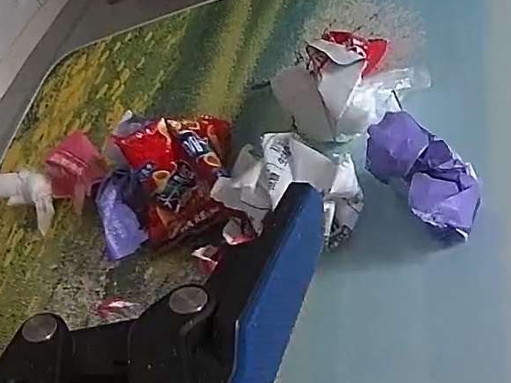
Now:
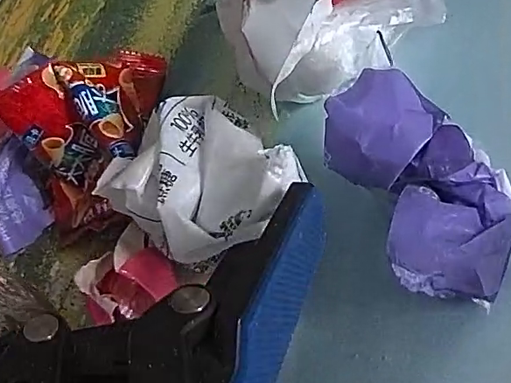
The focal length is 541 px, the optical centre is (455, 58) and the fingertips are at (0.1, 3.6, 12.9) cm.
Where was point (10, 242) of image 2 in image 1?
[119, 252]
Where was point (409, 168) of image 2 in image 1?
[416, 162]
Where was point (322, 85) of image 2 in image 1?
[356, 126]
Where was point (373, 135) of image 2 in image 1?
[397, 145]
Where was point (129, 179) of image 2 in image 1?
[244, 183]
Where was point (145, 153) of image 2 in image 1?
[246, 171]
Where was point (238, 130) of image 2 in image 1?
[312, 150]
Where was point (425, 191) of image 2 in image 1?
[426, 176]
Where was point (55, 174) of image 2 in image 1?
[154, 200]
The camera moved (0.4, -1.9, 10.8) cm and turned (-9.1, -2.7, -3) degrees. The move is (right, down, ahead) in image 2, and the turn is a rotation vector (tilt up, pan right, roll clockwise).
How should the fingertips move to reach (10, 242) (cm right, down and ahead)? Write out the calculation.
In image 1: (119, 252)
Lens distortion: too large to triangulate
Depth ≈ 15.4 cm
Right of the camera ≈ -18.1 cm
Down from the camera ≈ 7.5 cm
Offset = (right, down, depth) - fingertips = (-18.1, 7.5, 15.4) - (0.1, 3.6, 12.9) = (-18.2, 3.9, 2.5) cm
Is that point where the fingertips would close? no
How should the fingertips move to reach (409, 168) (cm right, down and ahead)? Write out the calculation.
In image 1: (416, 162)
Lens distortion: small
Corrected for the turn = (416, 162) rotated by (9.1, 2.7, 3) degrees = (439, 73)
Parallax in y = 73 - 168 = -95 px
Pixels from centre = 73 - 58 = 15 px
Depth = (focal length * move down - pixels from centre * move ahead) / parallax = (541 * (-1.9) - 15 * 10.8) / (-95) = (-1027.9 - 162) / (-95) = -1189.9 / (-95) = 12.5 cm
Right of the camera = (x - centre x) * depth / focal length = (409 - 455) * 12.5 / 541 = -1.1 cm
Down from the camera = (y - centre y) * depth / focal length = (168 - 58) * 12.5 / 541 = 2.5 cm
Offset = (right, down, depth) - fingertips = (-1.1, 2.5, 12.5) - (0.1, 3.6, 12.9) = (-1.2, -1.1, -0.4) cm
Is that point where the fingertips would close? maybe
